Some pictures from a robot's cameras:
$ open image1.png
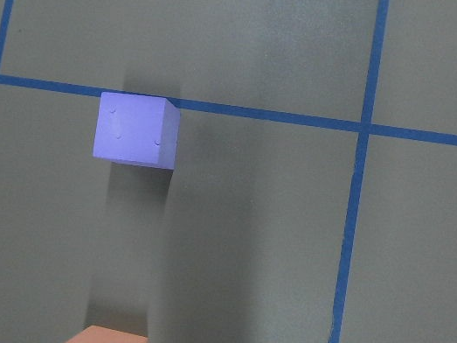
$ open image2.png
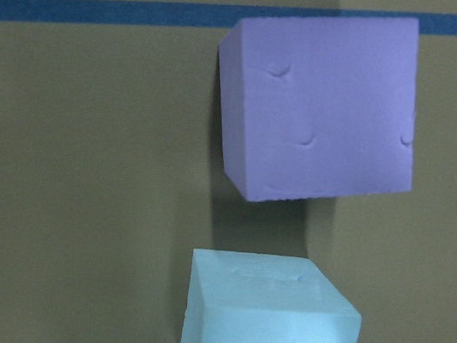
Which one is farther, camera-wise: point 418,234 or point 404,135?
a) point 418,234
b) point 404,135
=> a
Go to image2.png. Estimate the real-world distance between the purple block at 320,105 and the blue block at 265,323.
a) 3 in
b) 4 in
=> a
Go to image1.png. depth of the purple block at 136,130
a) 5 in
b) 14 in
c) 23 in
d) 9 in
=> b
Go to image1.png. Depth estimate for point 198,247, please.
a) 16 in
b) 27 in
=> a
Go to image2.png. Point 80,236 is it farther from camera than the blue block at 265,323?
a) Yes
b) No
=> a
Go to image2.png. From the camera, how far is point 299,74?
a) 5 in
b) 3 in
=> a
